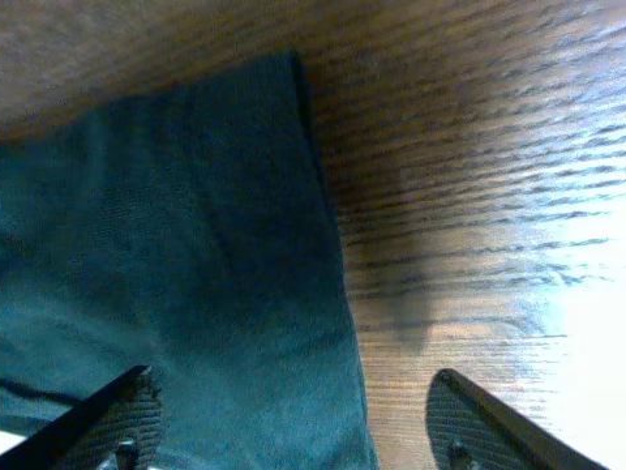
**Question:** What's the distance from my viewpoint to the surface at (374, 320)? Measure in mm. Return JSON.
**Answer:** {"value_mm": 106}

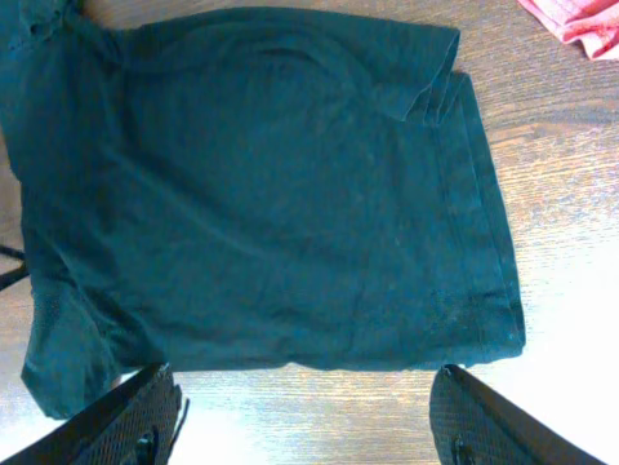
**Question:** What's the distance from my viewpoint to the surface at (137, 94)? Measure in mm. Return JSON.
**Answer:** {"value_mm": 392}

